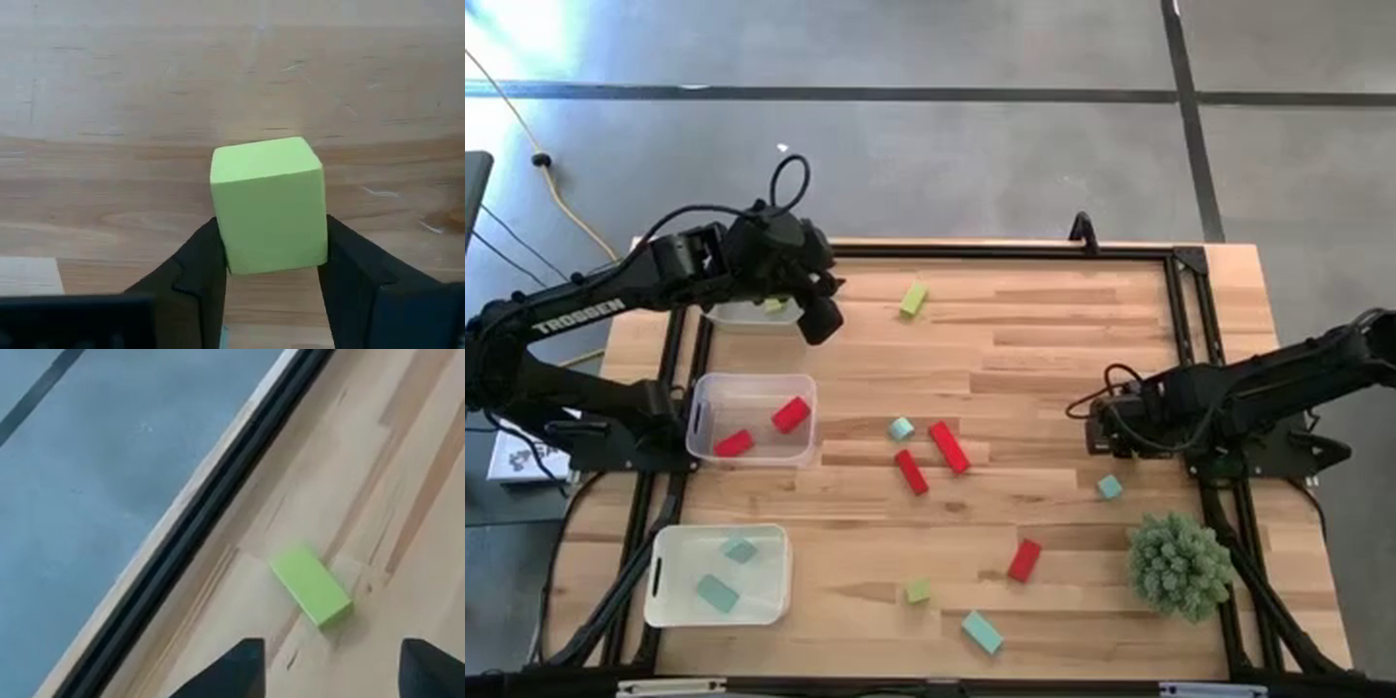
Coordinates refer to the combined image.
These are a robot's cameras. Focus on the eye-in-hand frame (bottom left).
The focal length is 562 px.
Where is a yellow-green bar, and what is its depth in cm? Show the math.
Position in the image: (310, 586)
Opposite edges: (282, 549), (340, 620)
Size in the image = √((340 − 282)² + (620 − 549)²) = 92 px
Real size ≈ 6.6 cm
Depth = focal length × real size / size in the image = 562 × 6.6 / 92 = 40.3 cm
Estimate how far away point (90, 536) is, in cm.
152.3
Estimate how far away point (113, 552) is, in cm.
149.1
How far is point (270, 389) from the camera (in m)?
0.470
